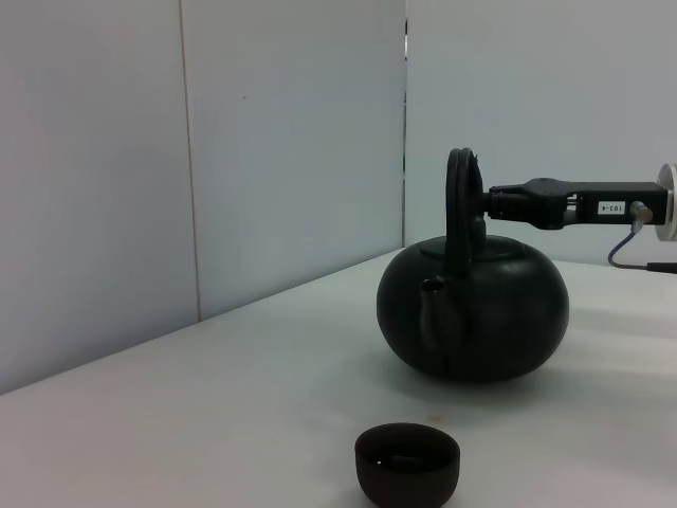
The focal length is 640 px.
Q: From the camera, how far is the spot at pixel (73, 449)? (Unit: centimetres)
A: 38.3 centimetres from the camera.
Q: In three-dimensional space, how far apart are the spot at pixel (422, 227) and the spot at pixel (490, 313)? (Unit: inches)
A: It's about 20.3 inches.
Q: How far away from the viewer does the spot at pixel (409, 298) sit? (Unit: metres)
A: Depth: 0.450 metres.
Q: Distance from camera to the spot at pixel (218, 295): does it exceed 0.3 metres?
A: yes
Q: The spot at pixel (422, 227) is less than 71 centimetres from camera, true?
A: no
